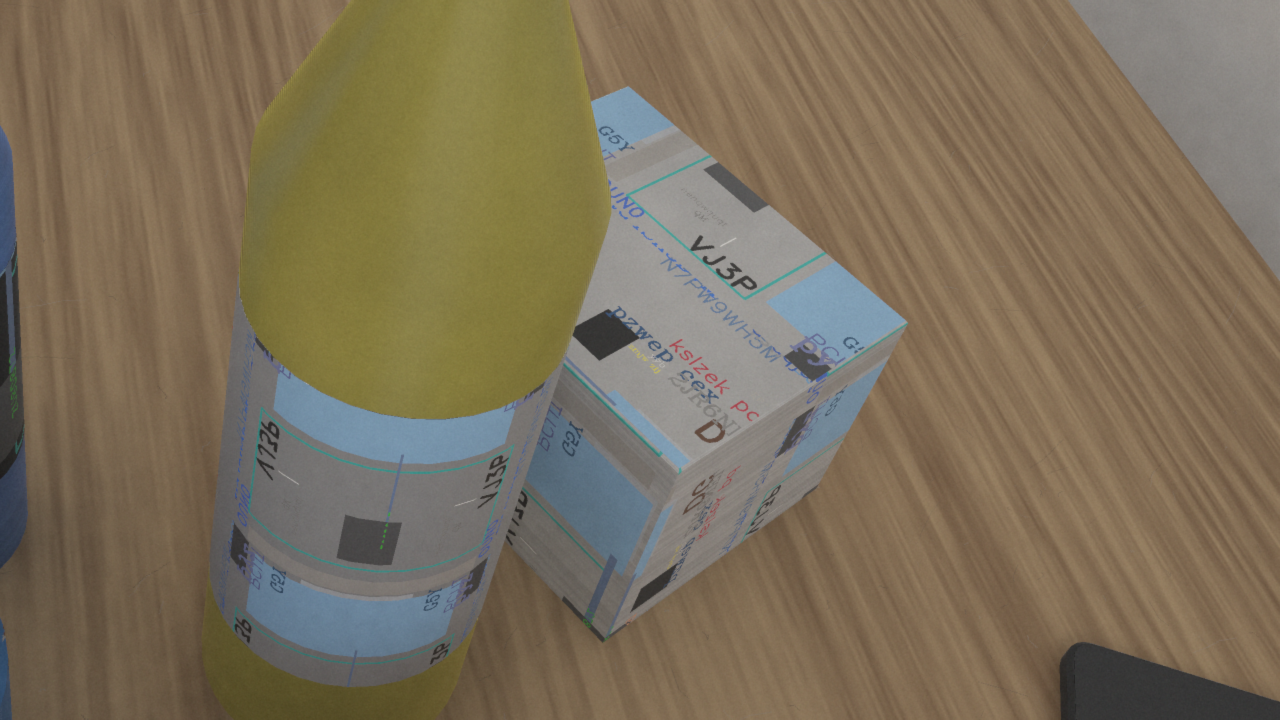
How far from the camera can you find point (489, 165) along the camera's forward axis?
29.0cm

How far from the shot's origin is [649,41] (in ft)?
2.313

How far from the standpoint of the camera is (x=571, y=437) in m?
0.445

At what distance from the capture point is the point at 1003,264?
2.169ft

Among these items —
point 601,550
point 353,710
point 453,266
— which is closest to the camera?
point 453,266

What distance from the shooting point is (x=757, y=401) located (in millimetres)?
442

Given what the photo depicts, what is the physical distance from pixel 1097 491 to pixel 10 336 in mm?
389

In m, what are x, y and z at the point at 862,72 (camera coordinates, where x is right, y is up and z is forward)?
(0.106, 0.137, 0.733)

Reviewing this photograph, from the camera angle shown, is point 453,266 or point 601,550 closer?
point 453,266

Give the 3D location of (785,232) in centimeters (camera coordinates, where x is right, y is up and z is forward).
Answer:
(4.7, 4.1, 49.7)

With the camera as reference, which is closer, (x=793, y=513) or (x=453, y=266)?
(x=453, y=266)

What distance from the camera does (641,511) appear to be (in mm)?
436

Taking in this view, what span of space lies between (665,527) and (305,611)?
111mm

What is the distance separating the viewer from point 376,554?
35.9cm

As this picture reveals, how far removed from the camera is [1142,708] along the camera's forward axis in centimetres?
50.6

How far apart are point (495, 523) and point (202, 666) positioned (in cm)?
11.9

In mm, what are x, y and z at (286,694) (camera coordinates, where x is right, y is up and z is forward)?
(-94, -89, 407)

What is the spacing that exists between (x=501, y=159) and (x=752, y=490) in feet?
0.717

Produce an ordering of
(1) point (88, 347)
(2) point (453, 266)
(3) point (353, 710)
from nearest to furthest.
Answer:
1. (2) point (453, 266)
2. (3) point (353, 710)
3. (1) point (88, 347)

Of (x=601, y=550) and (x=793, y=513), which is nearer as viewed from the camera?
(x=601, y=550)

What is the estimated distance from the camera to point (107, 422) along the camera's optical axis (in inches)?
19.15

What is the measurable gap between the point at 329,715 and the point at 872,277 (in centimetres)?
31.2

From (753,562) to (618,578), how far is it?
7.3 cm
